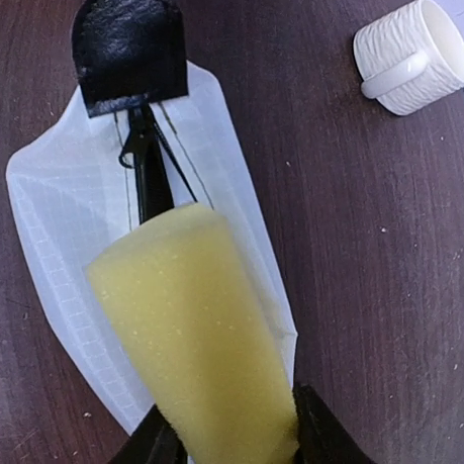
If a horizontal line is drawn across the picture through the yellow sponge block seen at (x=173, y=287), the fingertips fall below it.
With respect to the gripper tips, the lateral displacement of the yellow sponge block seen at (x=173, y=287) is 1.3cm left.
